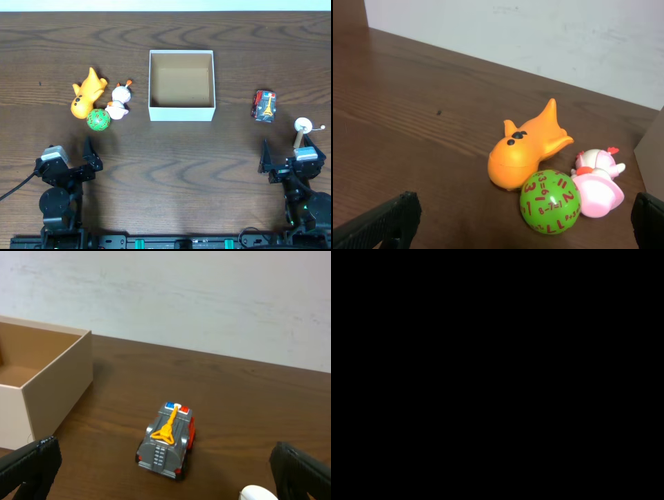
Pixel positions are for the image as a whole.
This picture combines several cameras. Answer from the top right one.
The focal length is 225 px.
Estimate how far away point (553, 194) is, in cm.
21.5
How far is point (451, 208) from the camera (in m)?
0.249
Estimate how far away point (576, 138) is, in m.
0.409
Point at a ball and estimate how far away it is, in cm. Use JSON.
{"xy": [551, 202], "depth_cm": 21.3}
